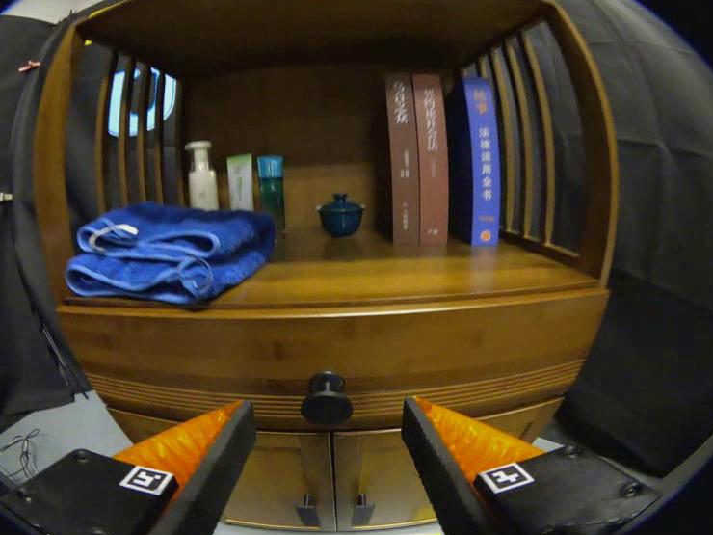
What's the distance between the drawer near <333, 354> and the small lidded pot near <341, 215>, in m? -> approx. 0.257 m
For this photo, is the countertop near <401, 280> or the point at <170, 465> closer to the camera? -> the point at <170, 465>
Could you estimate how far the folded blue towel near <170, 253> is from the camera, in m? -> approx. 0.225 m
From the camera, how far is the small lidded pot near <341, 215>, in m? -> approx. 0.432 m
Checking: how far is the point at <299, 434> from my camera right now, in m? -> approx. 0.252 m
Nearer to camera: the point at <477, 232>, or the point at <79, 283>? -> the point at <79, 283>
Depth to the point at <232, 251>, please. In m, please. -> approx. 0.262 m
